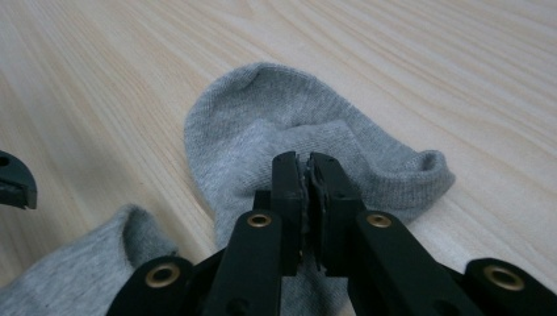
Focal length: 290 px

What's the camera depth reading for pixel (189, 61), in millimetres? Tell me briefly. Depth: 160 millimeters.
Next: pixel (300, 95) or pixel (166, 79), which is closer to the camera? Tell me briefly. Pixel (300, 95) is closer.
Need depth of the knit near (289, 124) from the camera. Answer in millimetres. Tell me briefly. About 125 millimeters.
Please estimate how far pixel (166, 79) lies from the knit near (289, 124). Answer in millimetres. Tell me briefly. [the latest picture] Roughly 77 millimeters.
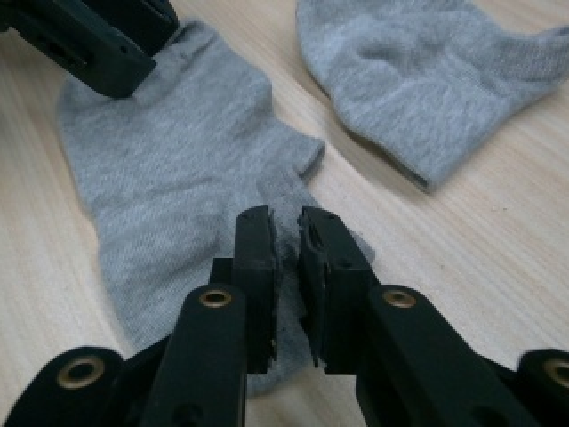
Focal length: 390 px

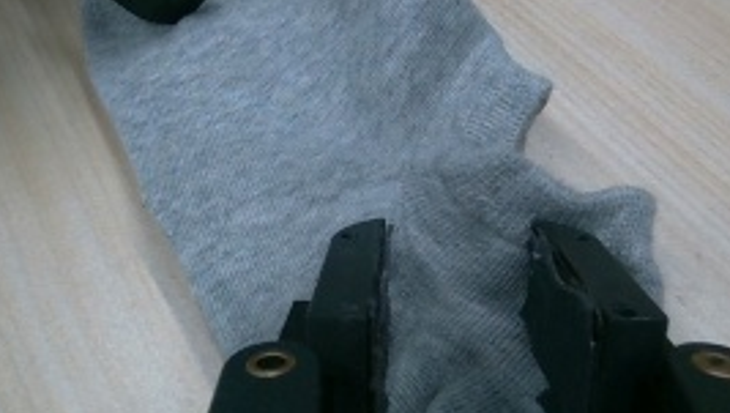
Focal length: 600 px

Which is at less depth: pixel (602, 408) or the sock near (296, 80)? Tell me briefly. I'd say pixel (602, 408).
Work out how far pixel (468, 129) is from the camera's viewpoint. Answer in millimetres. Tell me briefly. Its depth is about 100 millimeters.
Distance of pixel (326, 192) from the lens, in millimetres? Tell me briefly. Depth: 110 millimeters.
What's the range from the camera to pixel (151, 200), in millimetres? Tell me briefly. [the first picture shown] Roughly 123 millimeters.
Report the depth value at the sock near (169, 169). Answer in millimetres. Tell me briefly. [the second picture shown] Close to 130 millimeters.
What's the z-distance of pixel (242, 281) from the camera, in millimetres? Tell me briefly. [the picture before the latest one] Somewhere near 71 millimeters.
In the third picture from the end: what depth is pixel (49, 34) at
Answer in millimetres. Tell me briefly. Approximately 180 millimeters.
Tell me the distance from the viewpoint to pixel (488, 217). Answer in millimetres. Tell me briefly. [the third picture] Depth: 95 millimeters.
